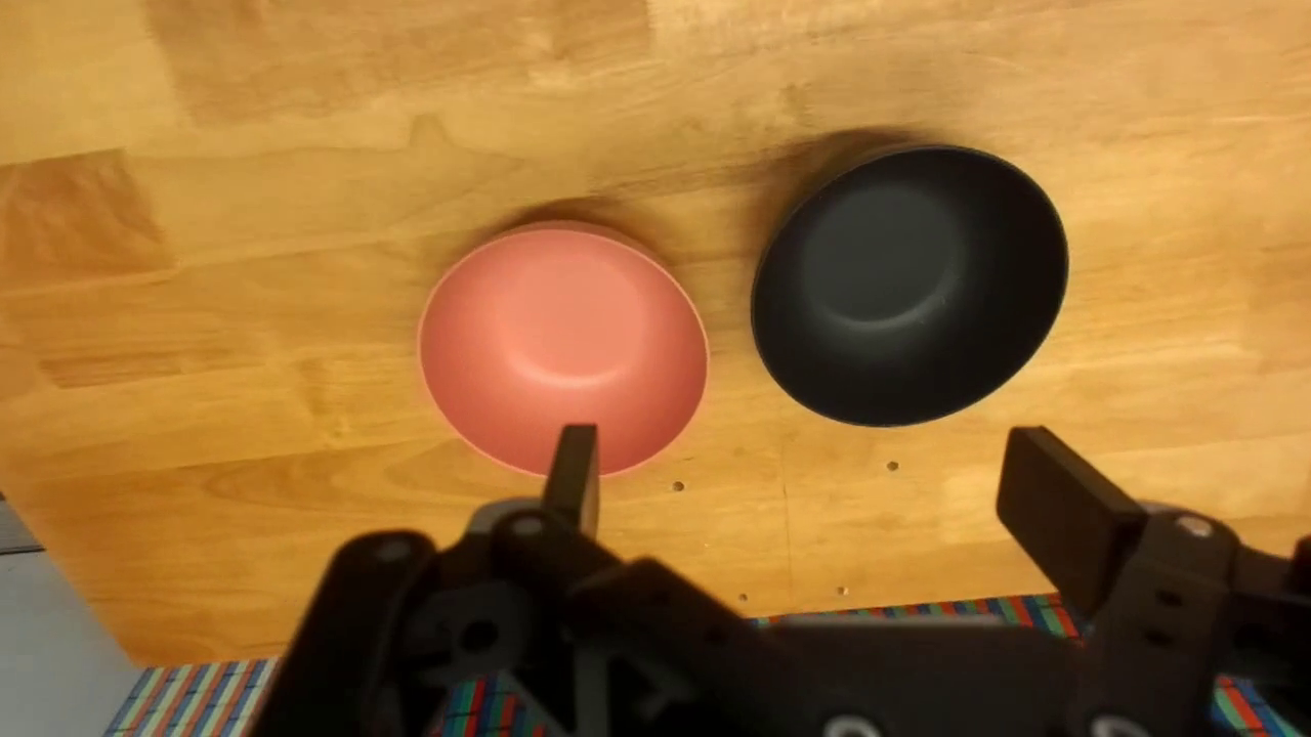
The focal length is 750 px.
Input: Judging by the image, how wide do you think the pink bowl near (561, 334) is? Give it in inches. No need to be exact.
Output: Looks like 7 in.
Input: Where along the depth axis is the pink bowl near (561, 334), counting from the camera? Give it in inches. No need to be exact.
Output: Somewhere near 20 in.
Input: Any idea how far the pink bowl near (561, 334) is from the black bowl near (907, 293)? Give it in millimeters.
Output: They're about 226 mm apart.
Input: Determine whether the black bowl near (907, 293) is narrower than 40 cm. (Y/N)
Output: Y
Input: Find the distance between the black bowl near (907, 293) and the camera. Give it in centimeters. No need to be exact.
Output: 48 cm from the camera.
